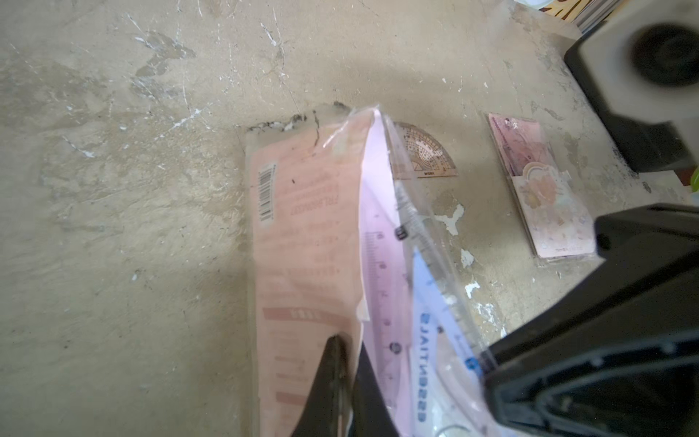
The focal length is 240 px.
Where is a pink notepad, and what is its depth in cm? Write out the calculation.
Location: (559, 222)
Endpoints: (520, 119), (571, 255)
Size in pixels = sqrt((571 - 520)^2 + (255 - 119)^2) = 145 px
True size: about 16.5 cm
Depth = focal length * true size / size in pixels = 240 * 16.5 / 145 = 27.3 cm
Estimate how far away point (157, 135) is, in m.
0.154
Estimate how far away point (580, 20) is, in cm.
56.7
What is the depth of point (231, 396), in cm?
12.4
